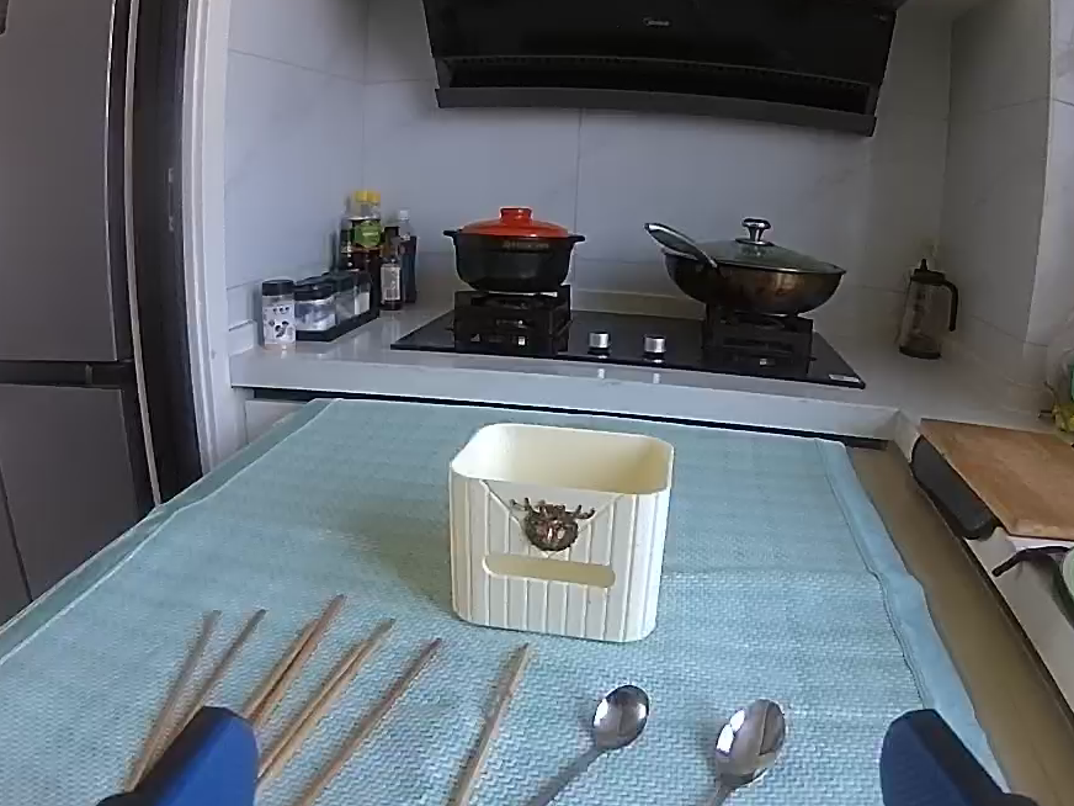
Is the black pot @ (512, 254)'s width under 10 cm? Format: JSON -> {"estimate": false}
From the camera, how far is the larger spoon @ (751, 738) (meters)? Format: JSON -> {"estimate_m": 0.438}
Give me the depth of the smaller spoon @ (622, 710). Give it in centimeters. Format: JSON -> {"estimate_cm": 46.3}
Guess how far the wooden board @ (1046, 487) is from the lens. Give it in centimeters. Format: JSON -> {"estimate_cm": 68.2}
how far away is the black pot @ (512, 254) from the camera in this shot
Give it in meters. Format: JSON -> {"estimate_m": 1.238}
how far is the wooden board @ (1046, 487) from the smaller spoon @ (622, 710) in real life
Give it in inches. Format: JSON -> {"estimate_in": 21.1}
